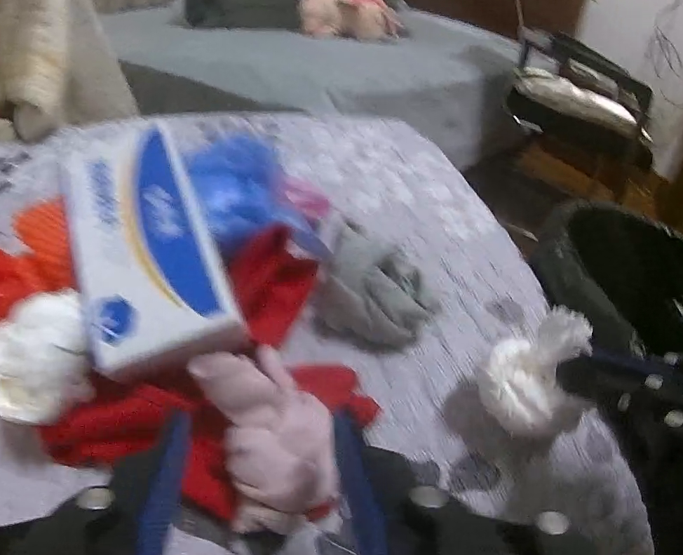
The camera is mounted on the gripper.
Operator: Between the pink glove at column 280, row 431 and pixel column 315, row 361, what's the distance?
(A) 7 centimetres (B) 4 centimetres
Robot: A
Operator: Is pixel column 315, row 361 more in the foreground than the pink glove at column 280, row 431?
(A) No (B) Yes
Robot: A
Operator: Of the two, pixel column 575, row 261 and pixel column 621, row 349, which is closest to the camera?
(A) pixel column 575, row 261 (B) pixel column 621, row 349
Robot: B
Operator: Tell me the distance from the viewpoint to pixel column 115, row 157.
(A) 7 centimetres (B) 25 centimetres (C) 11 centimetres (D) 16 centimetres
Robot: D
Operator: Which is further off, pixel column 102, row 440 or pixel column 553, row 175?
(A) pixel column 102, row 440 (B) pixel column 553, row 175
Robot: B
